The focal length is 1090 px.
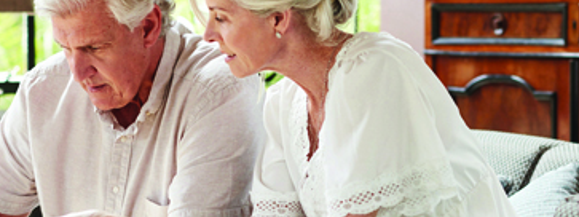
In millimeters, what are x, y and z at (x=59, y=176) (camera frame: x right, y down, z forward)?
(-364, 108, 1730)

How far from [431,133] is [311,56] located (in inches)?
8.3

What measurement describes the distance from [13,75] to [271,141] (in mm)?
3968

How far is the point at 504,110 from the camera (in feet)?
12.1

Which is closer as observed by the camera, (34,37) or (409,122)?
(409,122)

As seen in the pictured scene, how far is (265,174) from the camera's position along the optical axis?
151 cm

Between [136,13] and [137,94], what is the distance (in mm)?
148

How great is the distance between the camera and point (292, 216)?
4.89 ft

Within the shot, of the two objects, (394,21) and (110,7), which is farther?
(394,21)

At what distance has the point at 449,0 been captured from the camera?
12.4 ft

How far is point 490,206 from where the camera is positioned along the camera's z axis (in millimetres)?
1432

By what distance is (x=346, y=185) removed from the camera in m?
1.33

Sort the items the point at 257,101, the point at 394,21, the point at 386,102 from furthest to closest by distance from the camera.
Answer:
the point at 394,21 → the point at 257,101 → the point at 386,102

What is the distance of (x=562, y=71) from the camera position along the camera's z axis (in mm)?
3490

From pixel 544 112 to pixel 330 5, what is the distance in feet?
7.35

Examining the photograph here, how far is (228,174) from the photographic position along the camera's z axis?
1555mm

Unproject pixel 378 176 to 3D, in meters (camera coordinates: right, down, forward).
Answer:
(0.11, 0.08, 1.33)

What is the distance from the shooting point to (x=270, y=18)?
1.44 meters

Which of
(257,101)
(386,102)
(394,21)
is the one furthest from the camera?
(394,21)

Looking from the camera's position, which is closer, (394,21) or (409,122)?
(409,122)

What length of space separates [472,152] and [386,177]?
0.16 meters

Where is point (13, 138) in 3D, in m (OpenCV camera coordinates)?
(-0.44, 0.05, 1.75)

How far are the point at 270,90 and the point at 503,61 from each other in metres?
2.20
